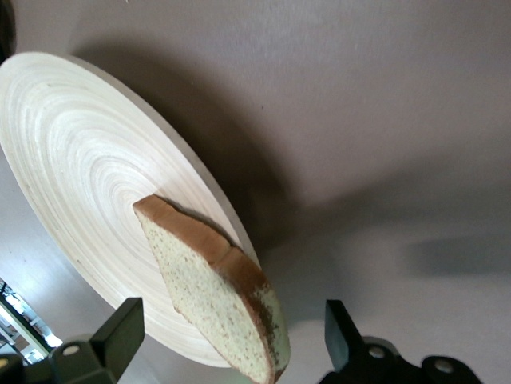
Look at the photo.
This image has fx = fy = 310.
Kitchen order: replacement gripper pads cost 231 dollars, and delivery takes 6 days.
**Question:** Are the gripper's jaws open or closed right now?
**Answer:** They are open.

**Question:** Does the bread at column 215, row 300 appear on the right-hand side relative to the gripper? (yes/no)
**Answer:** No

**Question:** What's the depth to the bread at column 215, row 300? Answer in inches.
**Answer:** 7.3 inches

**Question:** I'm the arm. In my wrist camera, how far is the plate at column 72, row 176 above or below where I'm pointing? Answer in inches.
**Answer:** 2.4 inches up

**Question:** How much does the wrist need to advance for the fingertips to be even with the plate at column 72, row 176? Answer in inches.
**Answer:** 5.4 inches

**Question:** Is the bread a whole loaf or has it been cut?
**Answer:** Cut into a slice

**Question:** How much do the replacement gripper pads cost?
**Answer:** The replacement gripper pads cost 231 dollars.

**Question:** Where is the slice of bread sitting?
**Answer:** The bread is resting on the round wooden plate, near its edge.

